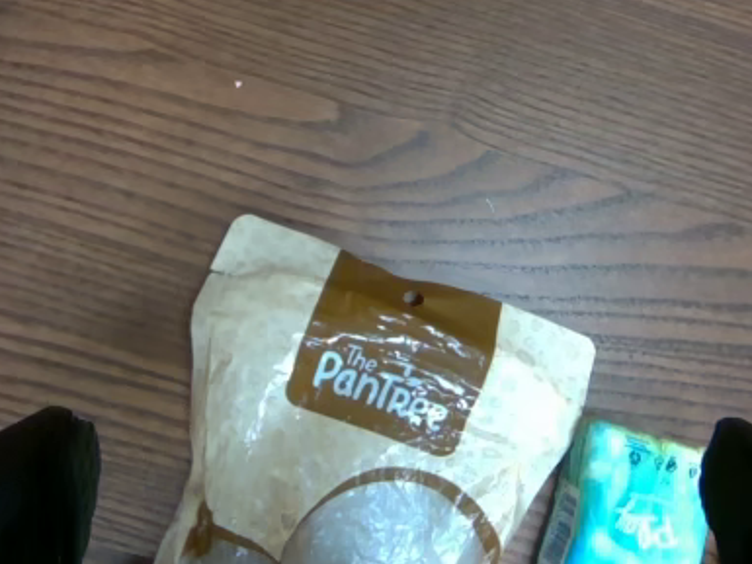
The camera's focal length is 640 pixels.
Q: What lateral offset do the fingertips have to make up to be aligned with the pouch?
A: 6 millimetres to the left.
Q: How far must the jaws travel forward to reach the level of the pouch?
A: 115 millimetres.
